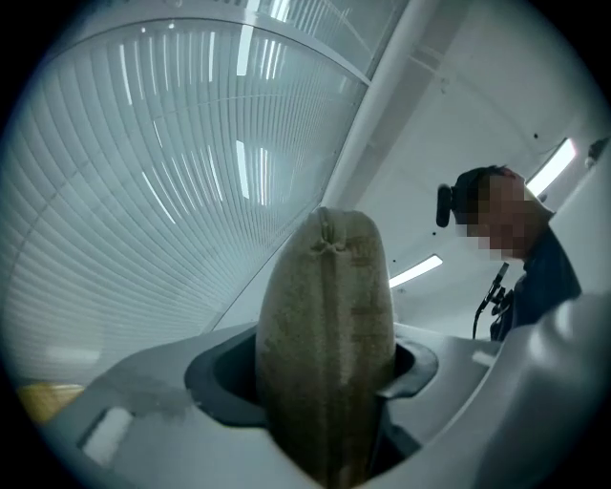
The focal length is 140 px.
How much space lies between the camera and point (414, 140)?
4.152ft

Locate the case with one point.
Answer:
[325,314]

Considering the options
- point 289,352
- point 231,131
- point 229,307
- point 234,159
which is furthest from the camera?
point 229,307

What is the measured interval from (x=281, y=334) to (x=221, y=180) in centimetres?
41.3

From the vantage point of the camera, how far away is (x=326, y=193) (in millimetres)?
1389

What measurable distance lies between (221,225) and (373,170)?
2133 millimetres

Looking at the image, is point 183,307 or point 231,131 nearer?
point 231,131

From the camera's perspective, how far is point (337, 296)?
0.071 meters

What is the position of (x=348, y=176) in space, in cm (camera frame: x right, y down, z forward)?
(59.7, -108.3, 201.7)

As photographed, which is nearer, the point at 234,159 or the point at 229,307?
the point at 234,159

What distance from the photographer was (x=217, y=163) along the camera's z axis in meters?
0.288

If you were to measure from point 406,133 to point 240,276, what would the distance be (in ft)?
7.391

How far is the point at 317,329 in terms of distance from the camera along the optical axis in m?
0.068

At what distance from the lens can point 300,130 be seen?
0.472 metres

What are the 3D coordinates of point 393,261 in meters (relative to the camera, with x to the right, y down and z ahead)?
(1.762, 0.286, 2.765)

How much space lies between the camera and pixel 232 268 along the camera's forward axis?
0.670 metres

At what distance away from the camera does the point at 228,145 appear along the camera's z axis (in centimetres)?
28.1

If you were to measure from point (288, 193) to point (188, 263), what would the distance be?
57.8 cm
